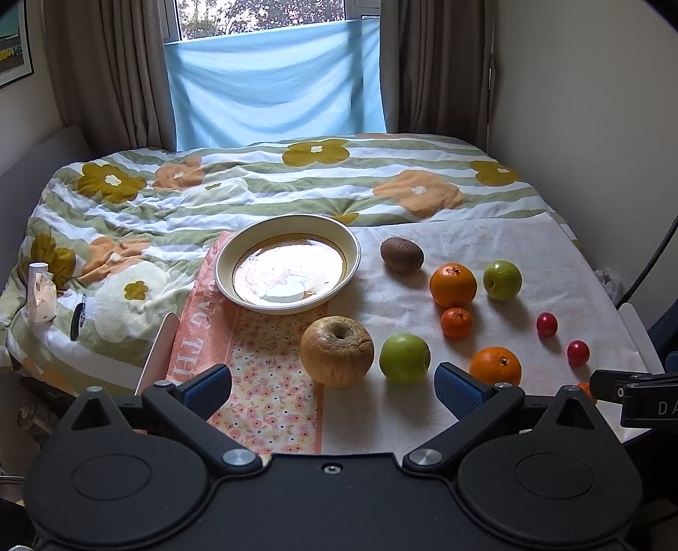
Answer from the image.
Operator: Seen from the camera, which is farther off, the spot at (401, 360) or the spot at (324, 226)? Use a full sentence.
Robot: As for the spot at (401, 360) and the spot at (324, 226), the farther away is the spot at (324, 226).
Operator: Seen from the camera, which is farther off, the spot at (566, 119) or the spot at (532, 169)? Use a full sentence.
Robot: As for the spot at (566, 119) and the spot at (532, 169), the farther away is the spot at (532, 169).
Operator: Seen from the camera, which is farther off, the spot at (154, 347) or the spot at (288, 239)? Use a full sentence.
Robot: As for the spot at (154, 347) and the spot at (288, 239), the farther away is the spot at (288, 239).
